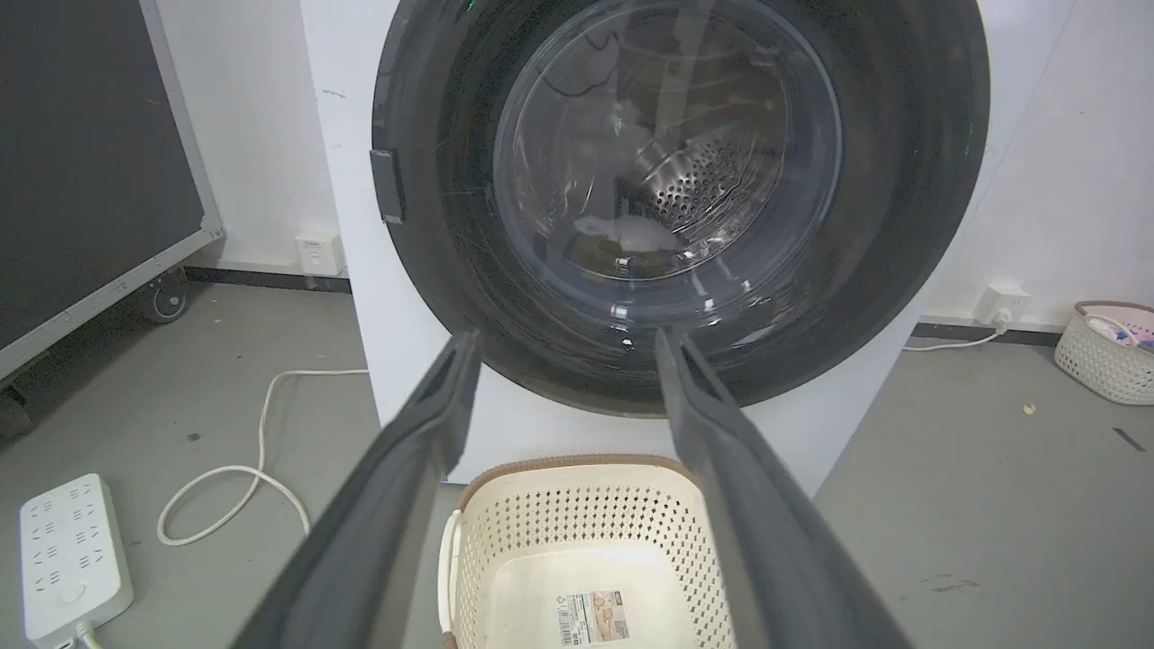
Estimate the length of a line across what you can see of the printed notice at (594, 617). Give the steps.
True size: about 8.2 cm
Edges: (558, 622), (625, 613)
Size in the image = sqrt((625 - 558)^2 + (622 - 613)^2) = 68 px
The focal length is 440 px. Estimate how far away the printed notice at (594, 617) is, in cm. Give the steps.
Depth = focal length * true size / size in the image = 440 * 8.2 / 68 = 53.1 cm
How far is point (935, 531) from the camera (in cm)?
65.3
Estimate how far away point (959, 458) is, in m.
0.777
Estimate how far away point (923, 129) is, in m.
0.331
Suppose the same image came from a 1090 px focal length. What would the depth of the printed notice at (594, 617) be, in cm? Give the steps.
Depth = focal length * true size / size in the image = 1090 * 8.2 / 68 = 131.4 cm
